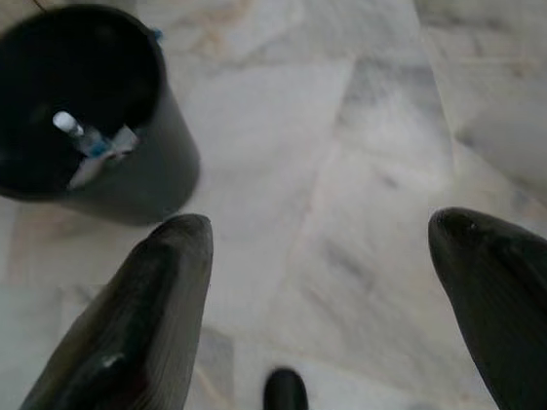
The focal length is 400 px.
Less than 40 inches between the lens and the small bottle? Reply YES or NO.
YES

